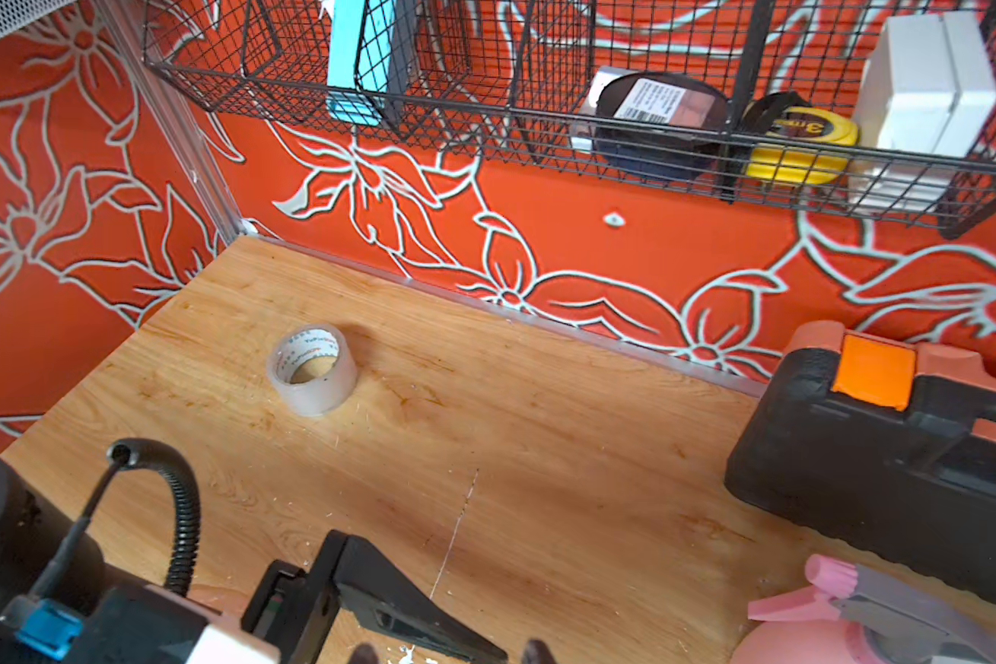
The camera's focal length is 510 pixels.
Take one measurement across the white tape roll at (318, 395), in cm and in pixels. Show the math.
Physical size ≈ 10.4 cm
Edges: (291, 334), (336, 406)
Size in pixels = √((336 - 291)² + (406 - 334)²) = 85 px
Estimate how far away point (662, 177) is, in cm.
30.2
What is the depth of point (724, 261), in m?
0.478
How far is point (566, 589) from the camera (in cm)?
43.4
